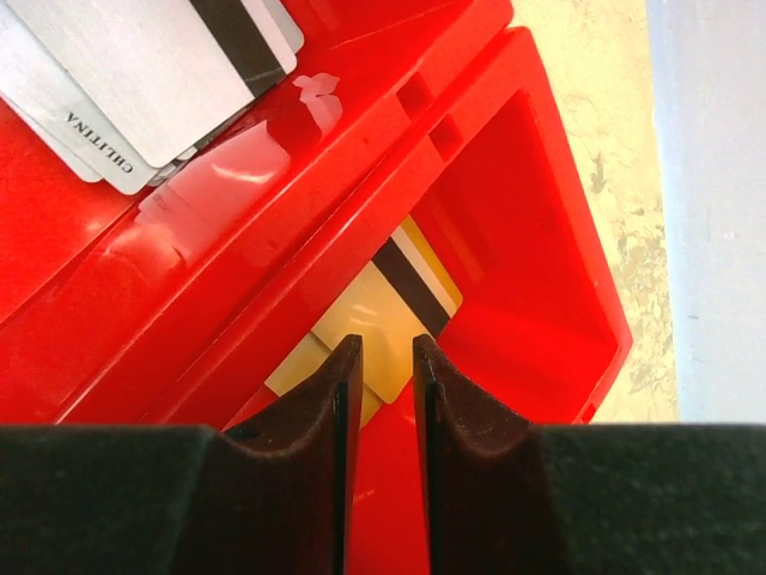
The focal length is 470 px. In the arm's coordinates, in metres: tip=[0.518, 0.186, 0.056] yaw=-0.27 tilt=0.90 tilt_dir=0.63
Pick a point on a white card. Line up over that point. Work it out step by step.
White card: pixel (147, 60)
Where the gripper would land: (334, 320)
Error right in the image ≈ -0.056 m
Error up in the image ≈ 0.080 m
Image right, in the arm's axes = (cos(yaw), sin(yaw)) = (cos(-0.27), sin(-0.27)) = (0.964, -0.267)
Image up, in the arm's axes = (-sin(yaw), cos(yaw)) = (0.267, 0.964)
Move = error right × image right + error up × image up = -0.056 × (0.964, -0.267) + 0.080 × (0.267, 0.964) = (-0.033, 0.092) m
New position = tip + move = (0.518, 0.186) + (-0.033, 0.092) = (0.485, 0.278) m
Length of the move = √((-0.033)² + 0.092²) = 0.098 m
Lined up already (within 0.02 m)? 0.098 ≥ 0.02, so no
